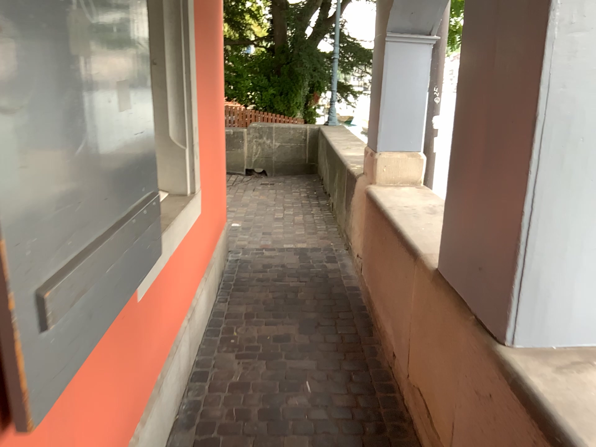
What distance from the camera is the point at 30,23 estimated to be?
79 centimetres

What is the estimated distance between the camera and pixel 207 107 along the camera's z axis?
278cm

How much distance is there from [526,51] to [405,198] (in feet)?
5.91

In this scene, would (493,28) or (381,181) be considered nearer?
(493,28)

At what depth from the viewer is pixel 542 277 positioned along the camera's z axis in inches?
50.7

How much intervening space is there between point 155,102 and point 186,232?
647 millimetres

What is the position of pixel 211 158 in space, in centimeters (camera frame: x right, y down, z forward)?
(-48, -39, 295)

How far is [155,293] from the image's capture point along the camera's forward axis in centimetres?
183

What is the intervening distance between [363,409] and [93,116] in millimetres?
1676

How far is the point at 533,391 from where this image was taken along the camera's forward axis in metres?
1.12

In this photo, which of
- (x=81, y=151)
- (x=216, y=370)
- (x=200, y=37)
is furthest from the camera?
(x=200, y=37)

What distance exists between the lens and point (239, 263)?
3.82 m

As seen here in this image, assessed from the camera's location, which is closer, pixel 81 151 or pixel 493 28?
pixel 81 151

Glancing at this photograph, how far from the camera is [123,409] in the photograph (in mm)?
1460

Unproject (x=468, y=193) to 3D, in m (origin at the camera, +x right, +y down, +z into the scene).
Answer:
(0.55, -0.10, 1.56)

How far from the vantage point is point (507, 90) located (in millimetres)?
1291

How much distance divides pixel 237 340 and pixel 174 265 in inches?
30.4

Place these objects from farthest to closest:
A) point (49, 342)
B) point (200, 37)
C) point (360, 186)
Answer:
point (360, 186)
point (200, 37)
point (49, 342)

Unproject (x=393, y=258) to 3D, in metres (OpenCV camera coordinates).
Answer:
(0.50, 0.17, 2.50)

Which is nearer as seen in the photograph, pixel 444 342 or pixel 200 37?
pixel 444 342

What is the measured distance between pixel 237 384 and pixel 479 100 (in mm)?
1611

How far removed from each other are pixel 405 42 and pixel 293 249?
1.85m

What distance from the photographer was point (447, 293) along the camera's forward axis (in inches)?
64.8
